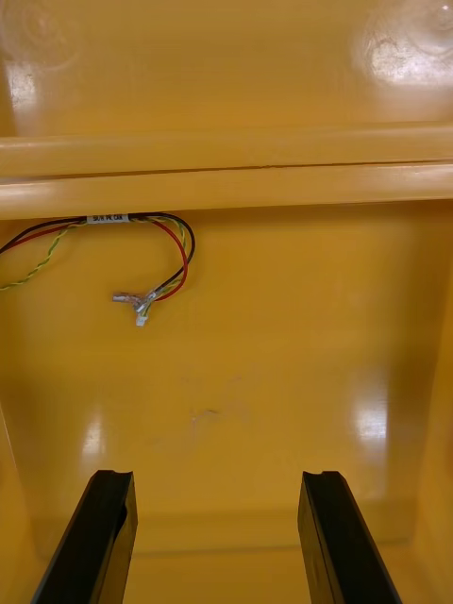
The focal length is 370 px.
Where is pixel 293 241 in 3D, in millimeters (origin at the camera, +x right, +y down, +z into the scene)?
(45, -36, 223)

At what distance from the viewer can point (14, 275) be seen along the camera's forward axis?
0.224 metres

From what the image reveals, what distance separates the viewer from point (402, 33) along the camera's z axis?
7.56 inches

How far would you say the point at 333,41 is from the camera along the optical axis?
192 mm

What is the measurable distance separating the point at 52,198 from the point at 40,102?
8.5cm

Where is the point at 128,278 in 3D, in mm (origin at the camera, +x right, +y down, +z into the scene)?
(-55, -14, 227)

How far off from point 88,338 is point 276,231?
0.446 ft

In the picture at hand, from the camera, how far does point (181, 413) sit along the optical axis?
0.257 m

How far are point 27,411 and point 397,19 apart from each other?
0.320 m

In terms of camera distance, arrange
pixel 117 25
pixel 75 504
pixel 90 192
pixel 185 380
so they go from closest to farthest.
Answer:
pixel 90 192 < pixel 117 25 < pixel 185 380 < pixel 75 504

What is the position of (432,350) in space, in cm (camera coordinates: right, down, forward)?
(14.4, 3.3, 24.8)

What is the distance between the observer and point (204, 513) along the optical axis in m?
0.284

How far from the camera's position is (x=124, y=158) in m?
0.147

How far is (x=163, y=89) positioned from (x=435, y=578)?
0.366m

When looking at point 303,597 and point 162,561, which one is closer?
point 303,597

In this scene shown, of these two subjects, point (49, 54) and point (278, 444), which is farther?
point (278, 444)

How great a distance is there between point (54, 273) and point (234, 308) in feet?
0.367

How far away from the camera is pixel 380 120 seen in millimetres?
205

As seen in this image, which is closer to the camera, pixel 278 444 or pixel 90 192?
pixel 90 192

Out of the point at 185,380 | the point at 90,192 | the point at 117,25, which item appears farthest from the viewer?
the point at 185,380

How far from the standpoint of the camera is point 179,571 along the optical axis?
28.1 cm

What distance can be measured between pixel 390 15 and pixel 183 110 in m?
0.116

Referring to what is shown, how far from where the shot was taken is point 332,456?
27.2 centimetres
